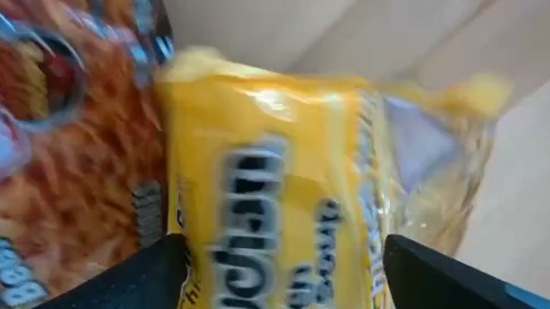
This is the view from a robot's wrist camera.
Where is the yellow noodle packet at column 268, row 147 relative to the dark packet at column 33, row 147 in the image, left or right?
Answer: right
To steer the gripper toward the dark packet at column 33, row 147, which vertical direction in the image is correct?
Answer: up
